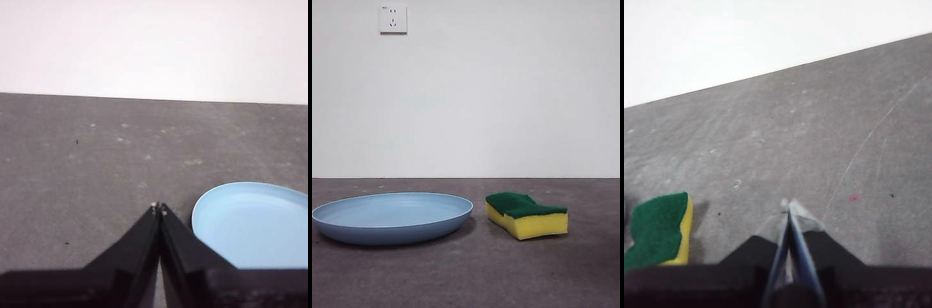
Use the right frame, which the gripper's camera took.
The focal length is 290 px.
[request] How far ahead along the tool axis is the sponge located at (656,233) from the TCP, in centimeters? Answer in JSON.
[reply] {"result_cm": 12.9}
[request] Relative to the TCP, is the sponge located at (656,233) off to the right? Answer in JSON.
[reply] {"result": false}
